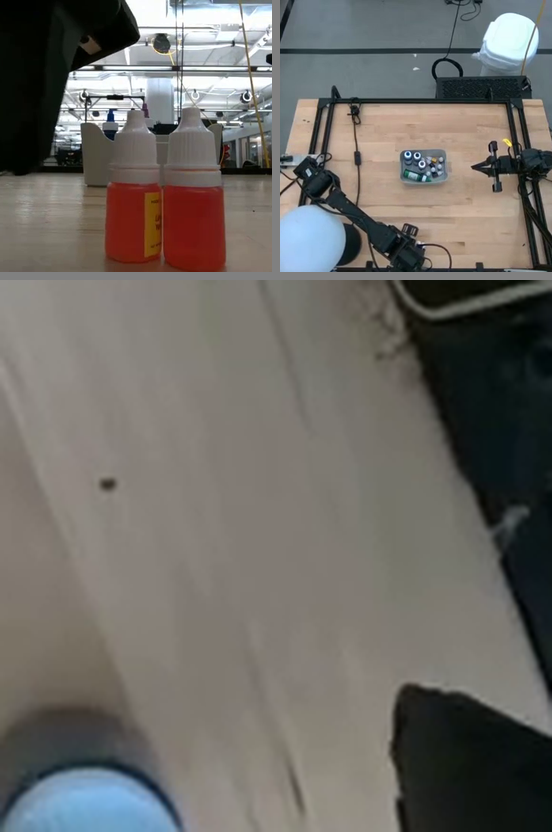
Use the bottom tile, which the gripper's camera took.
depth to the spot at pixel (74, 305):
131 mm
farther object (the spot at pixel (47, 445) | the spot at pixel (417, 757)):
The spot at pixel (47, 445)
shallower of the spot at pixel (359, 289) and the spot at pixel (131, 776):
The spot at pixel (131, 776)
the spot at pixel (157, 704) depth from viewpoint:
137 mm
range to the spot at pixel (161, 620):
136 mm
measured distance the spot at pixel (157, 704) to the spot at pixel (131, 776):
21 mm
